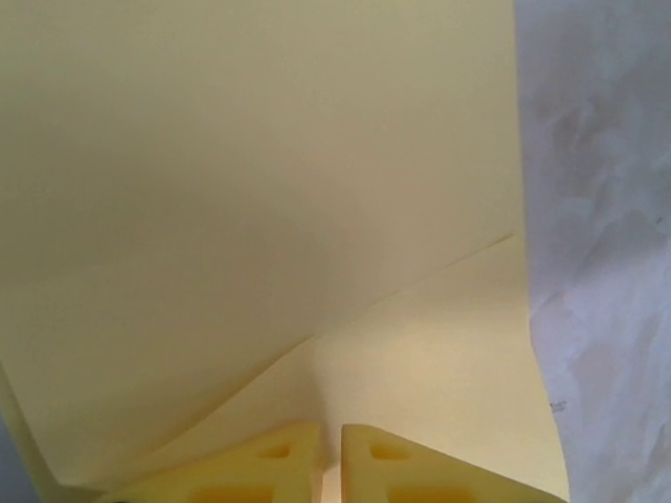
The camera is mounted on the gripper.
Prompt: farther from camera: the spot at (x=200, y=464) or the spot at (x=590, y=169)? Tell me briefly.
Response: Farther: the spot at (x=590, y=169)

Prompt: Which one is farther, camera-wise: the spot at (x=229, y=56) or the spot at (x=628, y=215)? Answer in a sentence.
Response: The spot at (x=628, y=215) lies farther out.

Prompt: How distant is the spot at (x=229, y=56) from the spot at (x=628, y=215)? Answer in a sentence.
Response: My estimate is 11.2 centimetres.

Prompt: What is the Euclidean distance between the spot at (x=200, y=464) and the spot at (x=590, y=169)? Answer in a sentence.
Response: They're about 10.3 centimetres apart.

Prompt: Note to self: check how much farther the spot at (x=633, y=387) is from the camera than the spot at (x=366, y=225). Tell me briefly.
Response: Around 7.1 centimetres deeper.

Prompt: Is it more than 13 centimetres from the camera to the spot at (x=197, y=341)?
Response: No.

